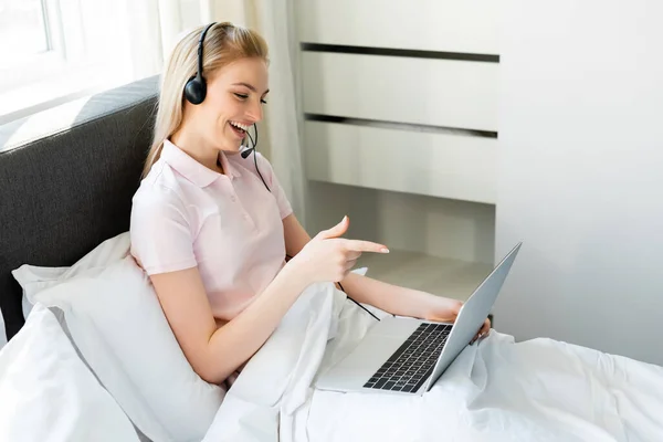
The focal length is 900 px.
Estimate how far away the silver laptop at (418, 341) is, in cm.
164.1
